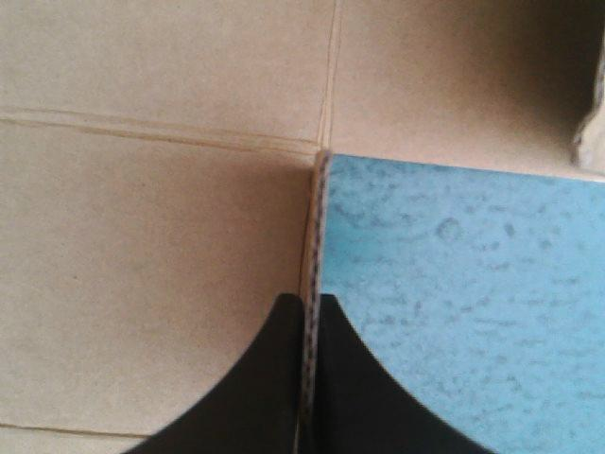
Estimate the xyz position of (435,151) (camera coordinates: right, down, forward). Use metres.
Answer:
(0.048, -0.019, 0.169)

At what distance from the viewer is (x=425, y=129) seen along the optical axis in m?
0.167

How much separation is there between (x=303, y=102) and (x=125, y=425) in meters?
0.131

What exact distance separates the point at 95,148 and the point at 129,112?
16mm

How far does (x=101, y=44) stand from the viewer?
0.151 metres

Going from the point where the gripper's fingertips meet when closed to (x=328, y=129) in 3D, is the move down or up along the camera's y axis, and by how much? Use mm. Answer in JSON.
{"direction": "up", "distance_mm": 59}

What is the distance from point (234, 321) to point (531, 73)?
0.455 ft

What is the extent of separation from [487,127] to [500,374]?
9.6 centimetres

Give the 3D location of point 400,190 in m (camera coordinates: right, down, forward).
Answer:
(0.036, -0.005, 0.169)

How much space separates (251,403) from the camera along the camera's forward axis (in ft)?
0.237

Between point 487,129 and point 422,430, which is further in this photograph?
point 487,129

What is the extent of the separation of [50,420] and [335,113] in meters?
0.147

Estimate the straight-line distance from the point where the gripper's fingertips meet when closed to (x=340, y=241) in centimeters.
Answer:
5.2

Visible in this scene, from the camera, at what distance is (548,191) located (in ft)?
0.576

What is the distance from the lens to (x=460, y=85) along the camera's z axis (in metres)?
0.167

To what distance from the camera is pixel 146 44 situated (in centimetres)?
15.3

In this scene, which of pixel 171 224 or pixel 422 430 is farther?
pixel 171 224

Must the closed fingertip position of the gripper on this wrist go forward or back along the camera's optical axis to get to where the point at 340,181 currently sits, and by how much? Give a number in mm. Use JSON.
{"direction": "forward", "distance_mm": 44}

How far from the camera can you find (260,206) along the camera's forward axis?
0.164 m

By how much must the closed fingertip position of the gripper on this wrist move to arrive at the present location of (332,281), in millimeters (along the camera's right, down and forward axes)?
(10, -4, 48)

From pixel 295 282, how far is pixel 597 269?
0.390 ft

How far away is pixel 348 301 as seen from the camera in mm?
172

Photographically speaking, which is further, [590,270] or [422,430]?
[590,270]

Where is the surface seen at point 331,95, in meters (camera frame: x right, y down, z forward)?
(0.010, -0.038, 0.162)

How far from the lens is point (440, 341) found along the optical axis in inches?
7.06
